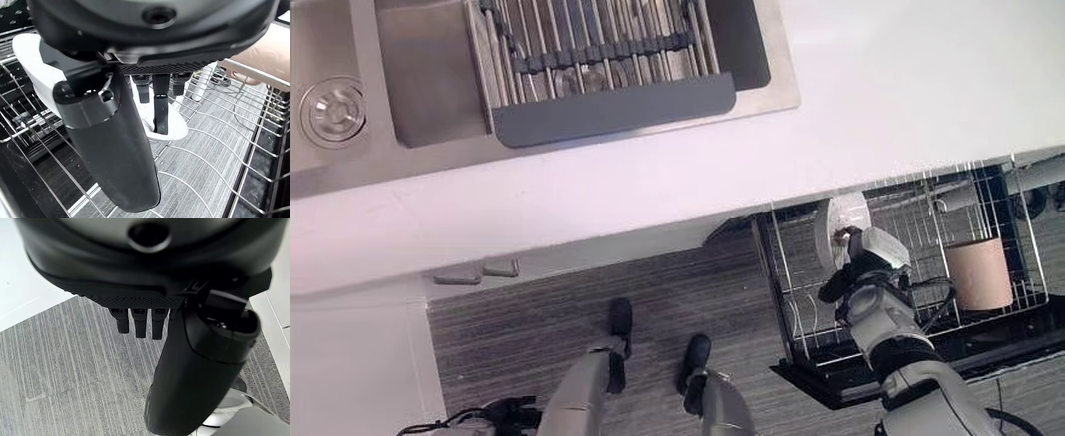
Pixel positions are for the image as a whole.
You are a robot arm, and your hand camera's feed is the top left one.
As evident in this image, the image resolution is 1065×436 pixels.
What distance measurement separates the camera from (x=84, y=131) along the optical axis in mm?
60

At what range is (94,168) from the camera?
7.0 cm

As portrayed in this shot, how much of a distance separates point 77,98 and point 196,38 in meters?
0.047

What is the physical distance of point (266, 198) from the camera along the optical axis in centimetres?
18.0

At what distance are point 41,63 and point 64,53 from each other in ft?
0.347

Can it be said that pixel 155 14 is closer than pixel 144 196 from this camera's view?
Yes

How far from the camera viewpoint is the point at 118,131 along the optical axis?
65 mm

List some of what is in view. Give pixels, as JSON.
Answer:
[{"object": "plate", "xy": [34, 60]}]

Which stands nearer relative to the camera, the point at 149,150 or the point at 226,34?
the point at 226,34

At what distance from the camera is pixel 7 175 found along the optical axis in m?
0.162

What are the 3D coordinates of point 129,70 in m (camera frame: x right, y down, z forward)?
(-0.008, -0.021, 0.078)

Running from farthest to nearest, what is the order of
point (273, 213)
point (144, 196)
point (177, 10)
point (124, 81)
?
point (273, 213), point (144, 196), point (124, 81), point (177, 10)

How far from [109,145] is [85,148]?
11 millimetres

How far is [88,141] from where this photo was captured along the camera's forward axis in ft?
0.205

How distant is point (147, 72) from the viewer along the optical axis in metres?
0.083

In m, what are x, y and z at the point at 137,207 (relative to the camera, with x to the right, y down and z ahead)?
(-0.005, 0.063, 0.091)

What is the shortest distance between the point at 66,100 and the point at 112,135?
0.078 ft

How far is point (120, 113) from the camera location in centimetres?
6.4
